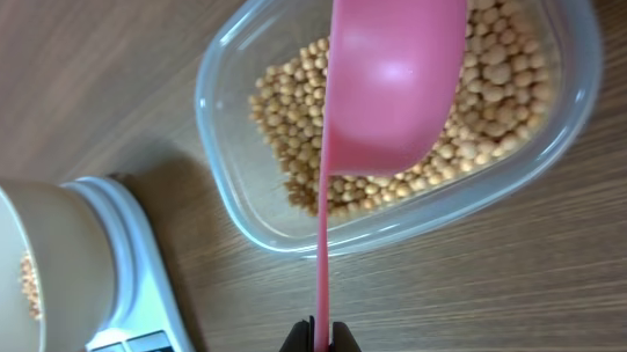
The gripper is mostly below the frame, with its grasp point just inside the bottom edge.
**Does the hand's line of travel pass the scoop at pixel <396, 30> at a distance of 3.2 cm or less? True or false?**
False.

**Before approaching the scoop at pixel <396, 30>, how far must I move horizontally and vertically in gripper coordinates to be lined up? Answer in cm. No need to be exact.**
Right by 2 cm; up by 7 cm.

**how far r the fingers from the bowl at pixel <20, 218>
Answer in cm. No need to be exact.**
25 cm.

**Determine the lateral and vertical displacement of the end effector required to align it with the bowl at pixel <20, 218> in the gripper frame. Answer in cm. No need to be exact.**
Left by 20 cm; down by 4 cm.

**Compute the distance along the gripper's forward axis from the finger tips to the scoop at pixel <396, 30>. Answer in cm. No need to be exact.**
3 cm.

